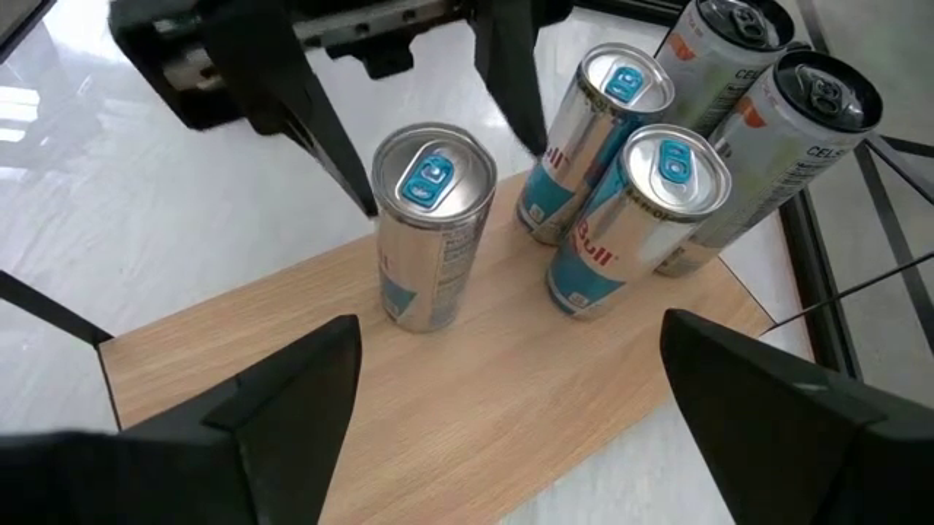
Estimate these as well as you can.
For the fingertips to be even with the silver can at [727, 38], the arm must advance 17 cm.
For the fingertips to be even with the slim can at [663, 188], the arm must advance 12 cm.
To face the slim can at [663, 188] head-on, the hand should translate 8 cm right and 1 cm up.
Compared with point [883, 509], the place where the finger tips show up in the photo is higher.
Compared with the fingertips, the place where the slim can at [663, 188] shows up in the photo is higher.
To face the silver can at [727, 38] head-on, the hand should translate 13 cm right and 8 cm up.
